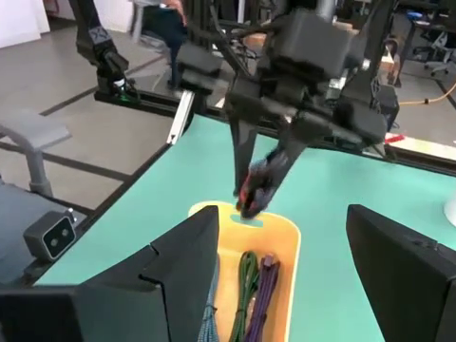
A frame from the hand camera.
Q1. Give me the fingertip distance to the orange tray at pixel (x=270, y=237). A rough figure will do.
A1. 31 cm, roughly.

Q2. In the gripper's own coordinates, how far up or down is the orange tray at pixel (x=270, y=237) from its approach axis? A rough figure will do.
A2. It's 17 cm down.

